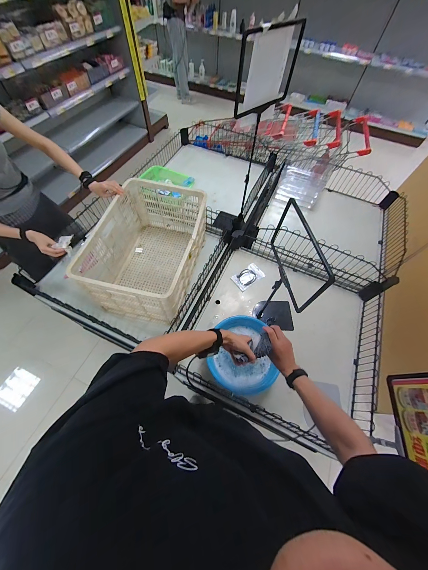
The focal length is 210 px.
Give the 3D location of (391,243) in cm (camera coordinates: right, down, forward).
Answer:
(106.5, -24.8, 126.4)

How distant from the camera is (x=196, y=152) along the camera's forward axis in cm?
188.7

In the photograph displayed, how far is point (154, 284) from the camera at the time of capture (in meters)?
1.12

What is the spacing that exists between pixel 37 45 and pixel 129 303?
2.42m

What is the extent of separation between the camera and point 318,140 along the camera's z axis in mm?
1645

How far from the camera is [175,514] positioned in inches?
10.38

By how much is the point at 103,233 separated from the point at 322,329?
112.0 cm

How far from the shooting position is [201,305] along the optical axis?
1036 mm

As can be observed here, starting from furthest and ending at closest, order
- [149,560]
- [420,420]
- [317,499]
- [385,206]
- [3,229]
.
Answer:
1. [385,206]
2. [3,229]
3. [420,420]
4. [317,499]
5. [149,560]

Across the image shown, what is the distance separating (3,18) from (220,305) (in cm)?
255.0

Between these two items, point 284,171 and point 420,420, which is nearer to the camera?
point 420,420

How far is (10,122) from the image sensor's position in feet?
2.66

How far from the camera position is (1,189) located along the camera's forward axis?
903 mm

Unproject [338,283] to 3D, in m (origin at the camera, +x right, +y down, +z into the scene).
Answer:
(0.695, -0.007, 1.175)

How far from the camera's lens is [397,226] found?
50.35 inches

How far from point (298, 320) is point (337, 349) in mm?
216

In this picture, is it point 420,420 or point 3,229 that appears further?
point 3,229

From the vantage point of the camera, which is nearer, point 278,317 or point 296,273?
point 278,317

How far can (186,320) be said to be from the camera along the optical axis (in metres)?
1.03

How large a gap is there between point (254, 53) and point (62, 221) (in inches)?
48.49

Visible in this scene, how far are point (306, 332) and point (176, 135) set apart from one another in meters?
1.76

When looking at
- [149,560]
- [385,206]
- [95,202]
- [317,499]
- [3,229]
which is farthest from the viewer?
[385,206]

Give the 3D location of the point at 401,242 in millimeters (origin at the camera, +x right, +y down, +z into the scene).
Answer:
(1041, -238, 1174)
